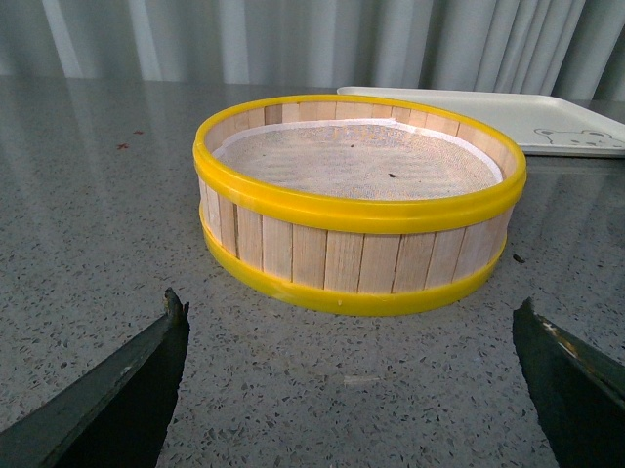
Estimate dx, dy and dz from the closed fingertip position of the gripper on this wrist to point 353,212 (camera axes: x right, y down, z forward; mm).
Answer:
(10, -34, 77)

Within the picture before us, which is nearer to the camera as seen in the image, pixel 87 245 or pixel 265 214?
pixel 265 214

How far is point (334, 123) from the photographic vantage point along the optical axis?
1.202 feet

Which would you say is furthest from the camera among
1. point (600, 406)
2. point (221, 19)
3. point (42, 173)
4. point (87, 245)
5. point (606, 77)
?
point (606, 77)

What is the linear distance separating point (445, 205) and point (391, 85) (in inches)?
23.48

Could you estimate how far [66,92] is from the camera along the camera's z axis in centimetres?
61.7

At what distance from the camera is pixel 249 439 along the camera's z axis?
0.15 metres

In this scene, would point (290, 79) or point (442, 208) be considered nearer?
point (442, 208)

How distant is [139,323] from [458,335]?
6.46 inches

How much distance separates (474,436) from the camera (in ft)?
0.50

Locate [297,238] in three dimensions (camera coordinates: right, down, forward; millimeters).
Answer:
(-7, -1, 192)

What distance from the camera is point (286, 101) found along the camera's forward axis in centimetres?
34.3

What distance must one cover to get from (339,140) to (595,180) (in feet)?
0.86

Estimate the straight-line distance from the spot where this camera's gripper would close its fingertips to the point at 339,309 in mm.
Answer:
108

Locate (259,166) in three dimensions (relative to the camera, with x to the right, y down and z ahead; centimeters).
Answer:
(-4.2, -5.8, 30.7)

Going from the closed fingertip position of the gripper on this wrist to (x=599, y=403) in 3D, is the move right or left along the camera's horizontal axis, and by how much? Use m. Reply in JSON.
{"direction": "right", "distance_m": 0.046}

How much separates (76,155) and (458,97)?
58.6cm

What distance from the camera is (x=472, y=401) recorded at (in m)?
0.17

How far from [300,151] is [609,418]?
11.67 inches

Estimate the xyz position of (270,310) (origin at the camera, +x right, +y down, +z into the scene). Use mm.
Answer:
(-22, 38, 211)

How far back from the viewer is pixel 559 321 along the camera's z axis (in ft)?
0.70

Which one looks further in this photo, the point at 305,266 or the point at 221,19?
the point at 221,19

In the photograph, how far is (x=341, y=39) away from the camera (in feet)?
2.19

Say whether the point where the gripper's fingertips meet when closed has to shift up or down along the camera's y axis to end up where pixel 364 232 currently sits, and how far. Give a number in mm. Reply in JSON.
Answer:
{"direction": "up", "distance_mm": 25}

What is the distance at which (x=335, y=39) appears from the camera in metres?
0.66

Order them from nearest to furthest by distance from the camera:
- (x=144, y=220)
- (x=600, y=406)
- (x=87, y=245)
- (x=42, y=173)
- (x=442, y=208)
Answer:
(x=600, y=406), (x=442, y=208), (x=87, y=245), (x=144, y=220), (x=42, y=173)

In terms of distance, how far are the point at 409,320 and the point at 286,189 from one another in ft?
0.31
